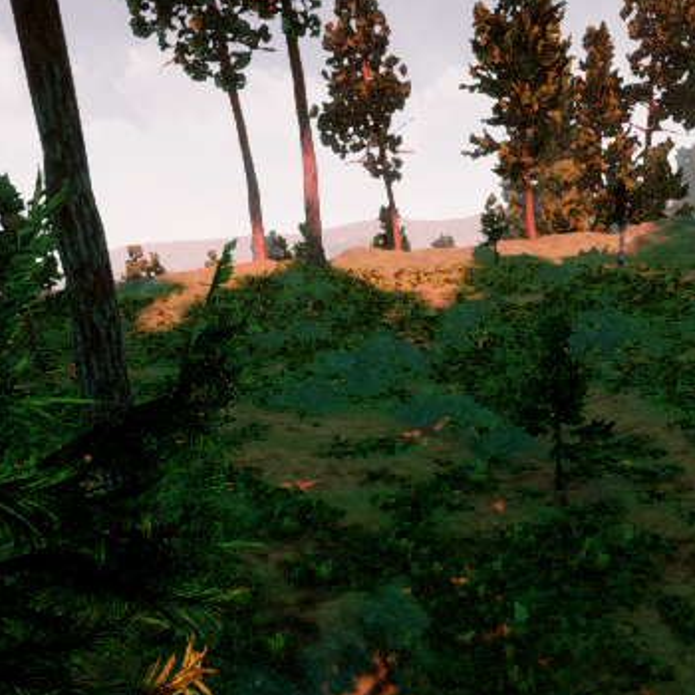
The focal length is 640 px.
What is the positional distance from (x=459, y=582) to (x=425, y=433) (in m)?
7.48

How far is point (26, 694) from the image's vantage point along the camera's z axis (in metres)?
1.65

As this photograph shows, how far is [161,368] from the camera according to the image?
24830 mm

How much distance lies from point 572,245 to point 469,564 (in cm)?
4018

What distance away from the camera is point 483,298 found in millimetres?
27383

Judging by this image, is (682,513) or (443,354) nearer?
(682,513)

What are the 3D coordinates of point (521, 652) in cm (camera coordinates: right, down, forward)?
(224, 393, 747)

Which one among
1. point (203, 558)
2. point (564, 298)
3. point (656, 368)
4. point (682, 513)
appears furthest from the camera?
point (564, 298)

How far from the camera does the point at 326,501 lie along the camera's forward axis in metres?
12.6

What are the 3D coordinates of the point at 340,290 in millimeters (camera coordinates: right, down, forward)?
(-167, -2338, 30010)

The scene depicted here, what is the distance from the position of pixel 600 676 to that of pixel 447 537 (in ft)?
14.5

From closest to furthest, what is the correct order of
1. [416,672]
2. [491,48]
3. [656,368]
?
[416,672]
[656,368]
[491,48]

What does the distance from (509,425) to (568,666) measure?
8.57m

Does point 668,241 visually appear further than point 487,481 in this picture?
Yes

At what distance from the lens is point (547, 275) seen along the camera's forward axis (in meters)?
33.9

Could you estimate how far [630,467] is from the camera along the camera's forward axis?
43.2 ft

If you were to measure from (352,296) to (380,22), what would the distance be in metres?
35.7

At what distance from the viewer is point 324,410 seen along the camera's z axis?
19.3m

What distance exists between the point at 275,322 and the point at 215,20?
2471 centimetres

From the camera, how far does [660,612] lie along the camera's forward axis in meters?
7.91

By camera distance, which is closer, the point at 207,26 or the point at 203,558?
the point at 203,558

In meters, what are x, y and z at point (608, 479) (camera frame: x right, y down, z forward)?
(5.57, 2.81, 12.75)

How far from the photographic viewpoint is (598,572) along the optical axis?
906 centimetres
